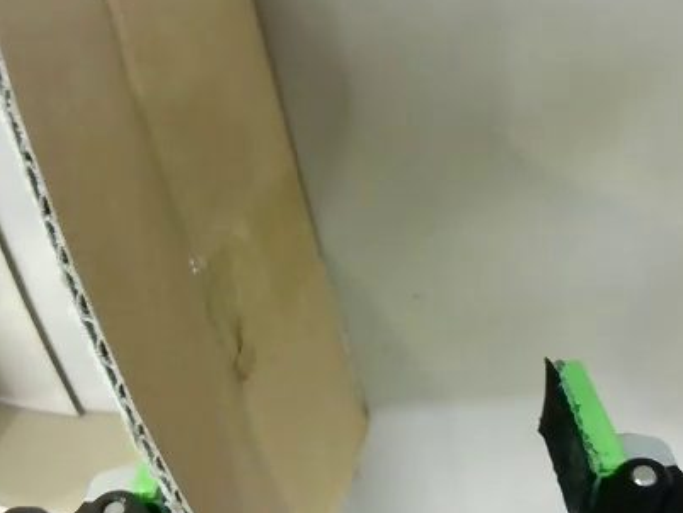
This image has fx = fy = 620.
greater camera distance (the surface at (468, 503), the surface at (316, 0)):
surface at (468, 503)
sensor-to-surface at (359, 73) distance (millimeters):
249
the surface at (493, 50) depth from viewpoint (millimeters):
227
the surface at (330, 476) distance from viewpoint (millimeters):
275
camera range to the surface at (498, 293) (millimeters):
274
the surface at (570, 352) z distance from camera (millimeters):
275
